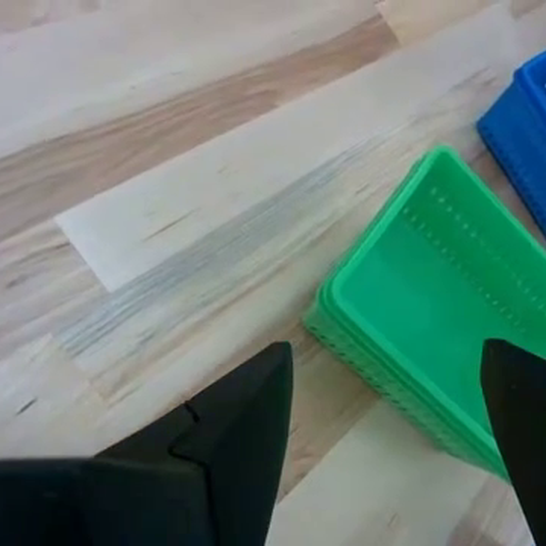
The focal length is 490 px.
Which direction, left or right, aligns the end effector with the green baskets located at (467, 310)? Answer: Confirmed: right.
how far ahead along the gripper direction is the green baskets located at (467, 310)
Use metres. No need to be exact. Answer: Still 0.19 m.
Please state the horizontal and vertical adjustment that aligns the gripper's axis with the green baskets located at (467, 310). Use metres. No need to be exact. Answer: The gripper should go 0.07 m to the right and 0.07 m down.
